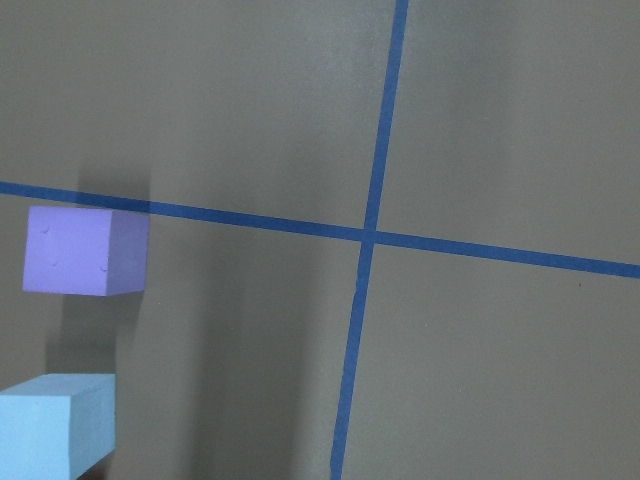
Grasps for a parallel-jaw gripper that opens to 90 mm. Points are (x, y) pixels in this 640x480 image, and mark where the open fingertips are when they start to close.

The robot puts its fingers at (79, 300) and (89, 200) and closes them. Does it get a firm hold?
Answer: Yes

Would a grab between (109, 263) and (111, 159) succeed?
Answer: No

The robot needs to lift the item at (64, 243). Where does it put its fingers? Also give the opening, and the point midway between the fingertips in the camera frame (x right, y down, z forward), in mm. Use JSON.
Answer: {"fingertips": [[89, 303], [92, 199]], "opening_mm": 79, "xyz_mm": [-175, 10, 352]}

